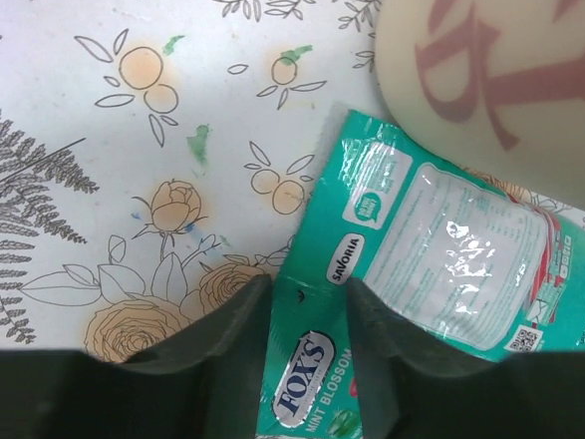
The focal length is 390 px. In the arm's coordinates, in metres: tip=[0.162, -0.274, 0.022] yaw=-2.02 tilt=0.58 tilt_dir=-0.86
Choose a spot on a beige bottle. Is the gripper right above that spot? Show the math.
Beige bottle: pixel (514, 87)
Where the gripper would land: (307, 285)
Error right in the picture ≈ 0.018 m
Error up in the picture ≈ 0.070 m
Picture right, in the arm's axes = (cos(yaw), sin(yaw)) = (cos(-2.02), sin(-2.02)) = (-0.434, -0.901)
Picture up, in the arm's axes = (-sin(yaw), cos(yaw)) = (0.901, -0.434)
Move = error right · picture right + error up · picture up = 0.018 · (-0.434, -0.901) + 0.070 · (0.901, -0.434) = (0.055, -0.047) m
Target = tip + move = (0.162, -0.274) + (0.055, -0.047) = (0.217, -0.321) m
Distance to move = √(0.055² + (-0.047)²) = 0.072 m
Lined up (within 0.02 m)? 0.072 ≥ 0.02, so no
